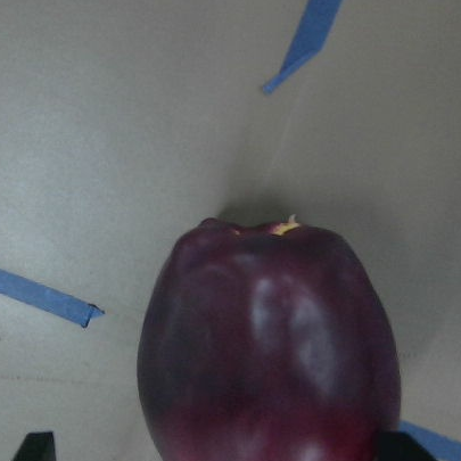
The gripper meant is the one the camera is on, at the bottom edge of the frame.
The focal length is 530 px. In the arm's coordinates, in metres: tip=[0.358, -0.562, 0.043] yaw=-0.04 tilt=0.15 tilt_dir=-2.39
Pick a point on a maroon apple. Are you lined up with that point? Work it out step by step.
Maroon apple: pixel (268, 365)
Where the gripper would land: (213, 441)
Gap right in the image ≈ 0.015 m
Gap up in the image ≈ 0.033 m
Image right, in the arm's axes = (cos(yaw), sin(yaw)) = (cos(-0.04), sin(-0.04)) = (0.999, -0.040)
Image up, in the arm's axes = (-sin(yaw), cos(yaw)) = (0.040, 0.999)
Move = gap right × image right + gap up × image up = 0.015 × (0.999, -0.040) + 0.033 × (0.040, 0.999) = (0.016, 0.032) m
Goal = tip + move = (0.358, -0.562) + (0.016, 0.032) = (0.374, -0.530) m
Distance to move = √(0.016² + 0.032²) = 0.036 m
Lined up (within 0.02 m)? 0.036 ≥ 0.02, so no
